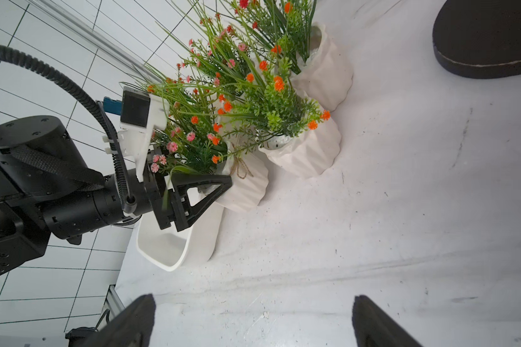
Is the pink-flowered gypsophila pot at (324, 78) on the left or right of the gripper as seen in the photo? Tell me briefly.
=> From the hand's current position, the pink-flowered gypsophila pot at (324, 78) is to the right.
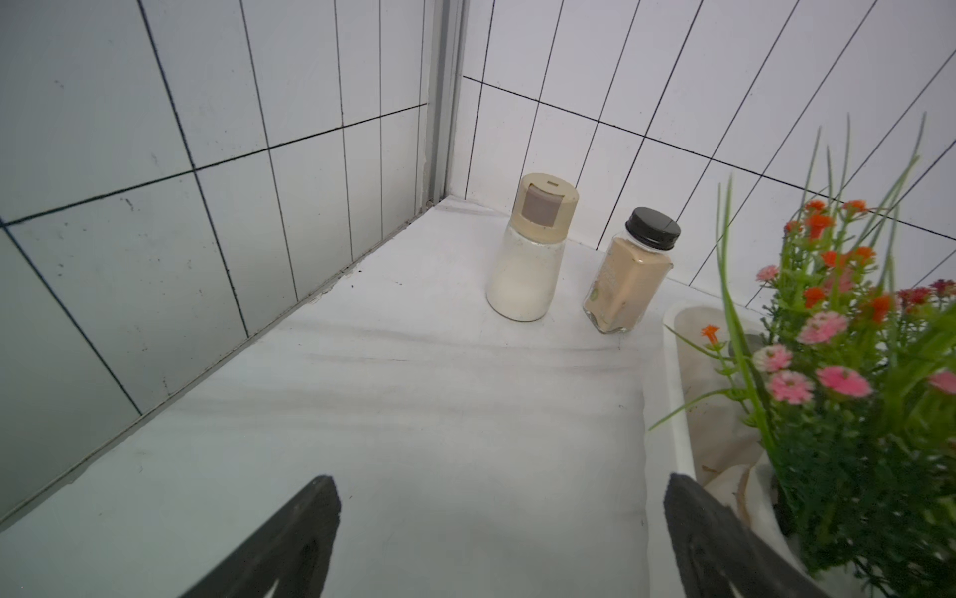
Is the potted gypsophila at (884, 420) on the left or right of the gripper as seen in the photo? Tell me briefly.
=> From the hand's current position, the potted gypsophila at (884, 420) is to the right.
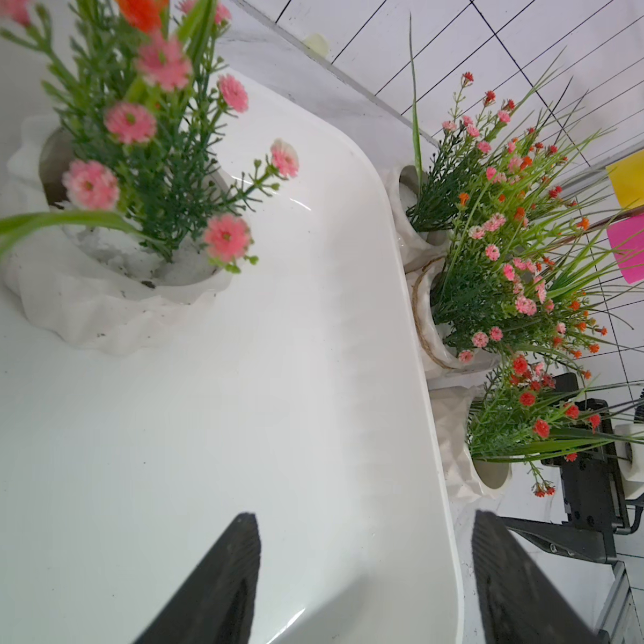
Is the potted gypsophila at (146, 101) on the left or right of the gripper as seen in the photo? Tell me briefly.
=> From the hand's current position, the potted gypsophila at (146, 101) is to the left.
